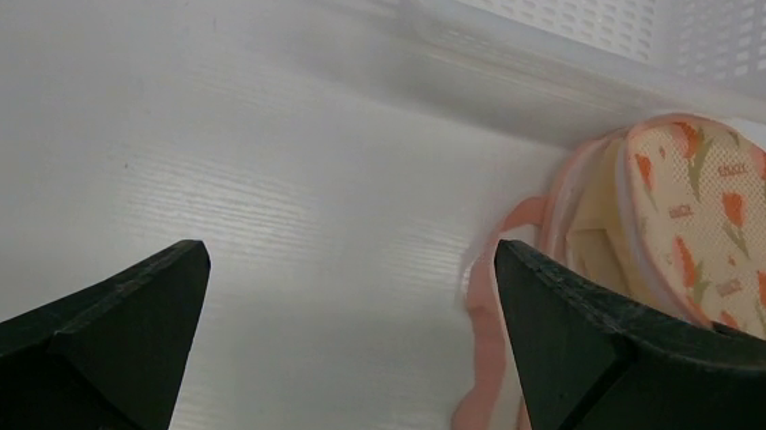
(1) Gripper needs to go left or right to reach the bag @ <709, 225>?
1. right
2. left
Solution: 1
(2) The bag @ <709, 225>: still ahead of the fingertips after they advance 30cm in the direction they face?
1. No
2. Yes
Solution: 1
